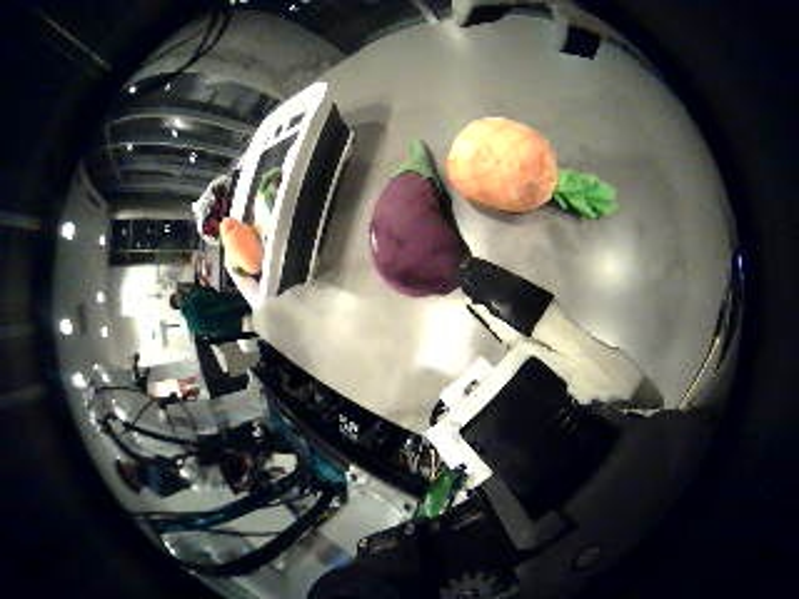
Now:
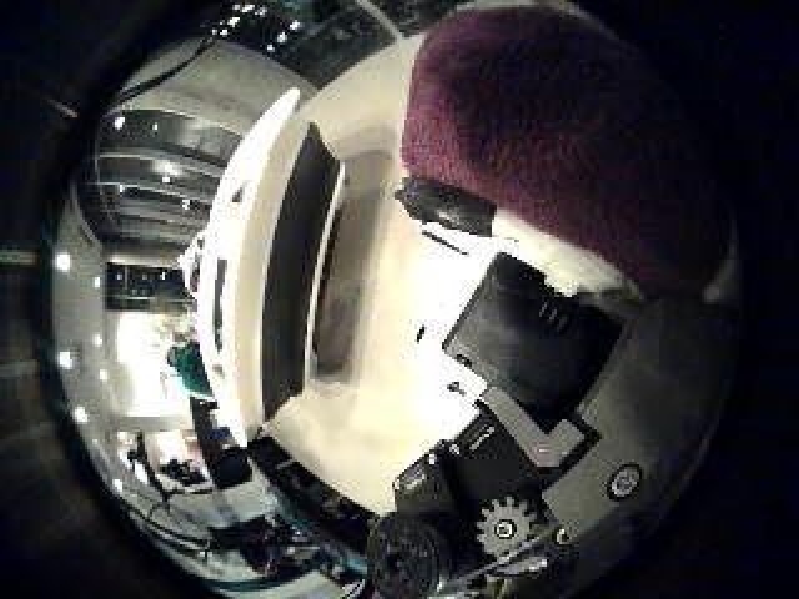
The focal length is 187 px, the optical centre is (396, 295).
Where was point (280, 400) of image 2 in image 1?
[291, 284]
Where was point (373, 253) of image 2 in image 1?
[365, 191]
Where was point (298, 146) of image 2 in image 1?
[323, 121]
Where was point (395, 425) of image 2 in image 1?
[365, 303]
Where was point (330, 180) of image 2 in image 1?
[342, 144]
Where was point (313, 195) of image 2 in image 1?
[330, 152]
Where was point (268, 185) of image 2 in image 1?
[306, 145]
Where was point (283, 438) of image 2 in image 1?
[282, 344]
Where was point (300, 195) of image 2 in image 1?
[322, 151]
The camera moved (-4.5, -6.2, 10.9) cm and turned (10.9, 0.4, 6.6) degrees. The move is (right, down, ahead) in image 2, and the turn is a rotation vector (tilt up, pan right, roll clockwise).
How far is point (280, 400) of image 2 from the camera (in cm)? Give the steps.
In image 1: (291, 284)
Lens distortion: too large to triangulate
Depth by eye ~ 17.1 cm
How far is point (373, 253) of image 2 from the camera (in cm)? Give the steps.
In image 1: (365, 191)
Lens distortion: too large to triangulate
Depth by eye ~ 19.7 cm
